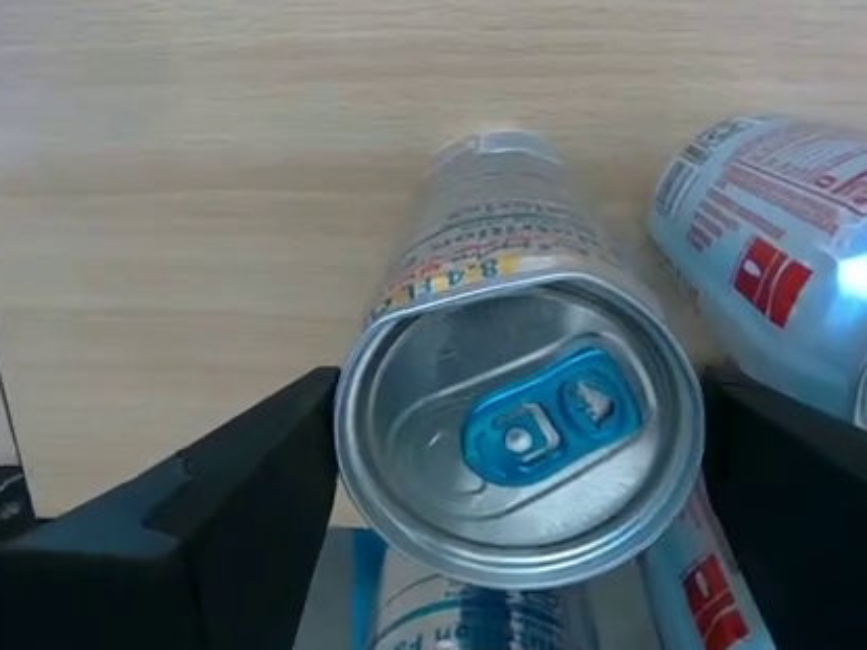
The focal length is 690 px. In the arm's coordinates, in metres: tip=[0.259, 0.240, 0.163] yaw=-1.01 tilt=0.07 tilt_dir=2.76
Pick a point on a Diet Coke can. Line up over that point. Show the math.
Diet Coke can: pixel (703, 605)
Spot straight below the gripper: (532, 408)
Offset right in the image ≈ 0.042 m
Offset up in the image ≈ -0.065 m
Image right, in the arm's axes = (cos(yaw), sin(yaw)) = (cos(-1.01), sin(-1.01)) = (0.532, -0.847)
Image up, in the arm's axes = (-sin(yaw), cos(yaw)) = (0.847, 0.532)
Move = offset right × image right + offset up × image up = 0.042 × (0.532, -0.847) + (-0.065) × (0.847, 0.532) = (-0.033, -0.070) m
Goal = tip + move = (0.259, 0.240) + (-0.033, -0.070) = (0.226, 0.170) m
Length of the move = √((-0.033)² + (-0.070)²) = 0.077 m
Already lined up (within 0.02 m)? 0.077 ≥ 0.02, so no
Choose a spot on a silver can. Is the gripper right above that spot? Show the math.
Silver can: pixel (521, 414)
Spot straight below the gripper: (532, 408)
Offset right in the image ≈ -0.002 m
Offset up in the image ≈ 0.006 m
Image right, in the arm's axes = (cos(yaw), sin(yaw)) = (cos(-1.01), sin(-1.01)) = (0.532, -0.847)
Image up, in the arm's axes = (-sin(yaw), cos(yaw)) = (0.847, 0.532)
Move = offset right × image right + offset up × image up = -0.002 × (0.532, -0.847) + 0.006 × (0.847, 0.532) = (0.004, 0.005) m
Goal = tip + move = (0.259, 0.240) + (0.004, 0.005) = (0.263, 0.245) m
Length of the move = √(0.004² + 0.005²) = 0.006 m
Lined up (within 0.02 m)? 0.006 < 0.02, so yes
